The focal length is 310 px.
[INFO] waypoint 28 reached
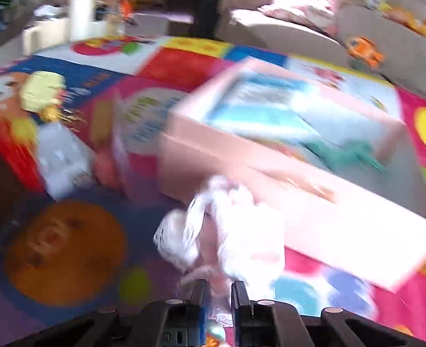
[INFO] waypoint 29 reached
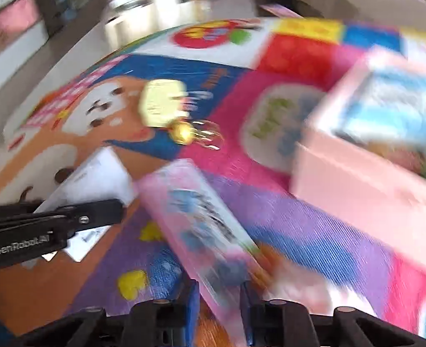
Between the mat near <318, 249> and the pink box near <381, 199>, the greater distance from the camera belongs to the mat.
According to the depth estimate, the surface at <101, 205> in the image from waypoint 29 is 0.194m from the camera.
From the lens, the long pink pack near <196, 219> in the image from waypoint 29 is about 0.200m away.
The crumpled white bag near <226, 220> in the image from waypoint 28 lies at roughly 0.143m from the camera.
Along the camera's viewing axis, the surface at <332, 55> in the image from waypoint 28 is 1.220m out.
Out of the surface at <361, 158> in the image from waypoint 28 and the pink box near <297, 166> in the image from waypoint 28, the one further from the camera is the surface at <361, 158> in the image from waypoint 28.
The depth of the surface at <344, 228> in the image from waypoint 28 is 0.180m.
